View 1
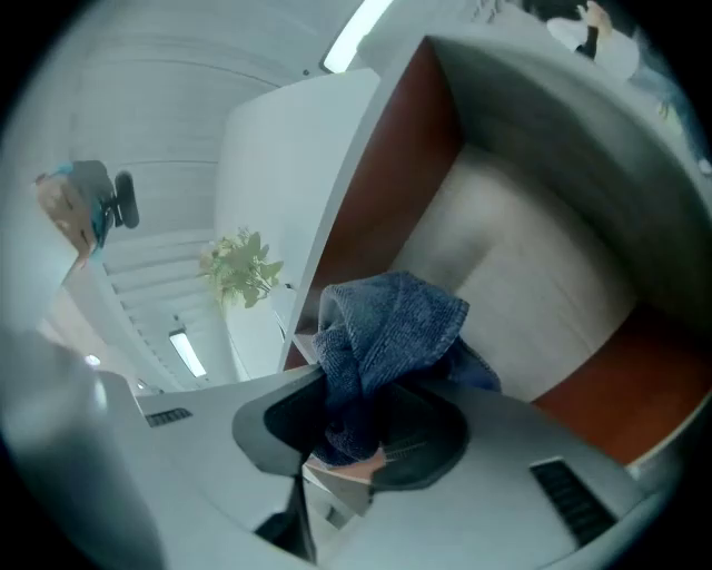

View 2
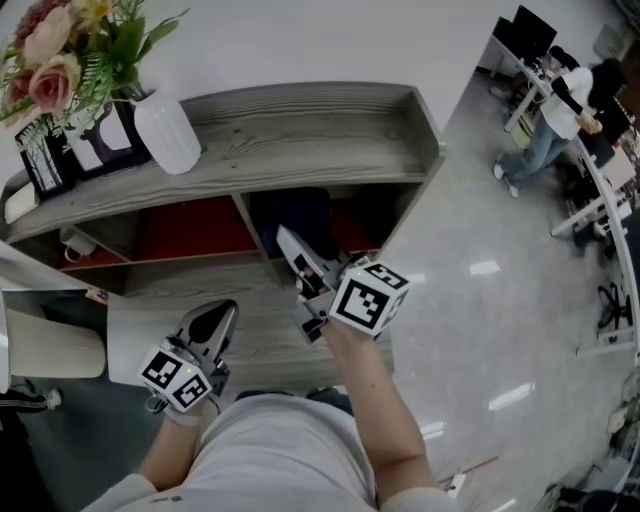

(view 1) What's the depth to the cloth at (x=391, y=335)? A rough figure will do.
0.08 m.
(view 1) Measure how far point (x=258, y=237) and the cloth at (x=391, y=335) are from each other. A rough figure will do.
0.33 m.
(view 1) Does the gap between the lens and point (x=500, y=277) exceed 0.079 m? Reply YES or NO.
YES.
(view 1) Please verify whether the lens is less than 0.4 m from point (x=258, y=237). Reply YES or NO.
YES.
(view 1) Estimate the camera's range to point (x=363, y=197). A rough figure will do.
0.11 m.
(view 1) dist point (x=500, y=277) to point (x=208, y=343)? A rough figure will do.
2.37 m.
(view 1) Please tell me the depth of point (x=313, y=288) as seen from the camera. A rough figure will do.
0.14 m.
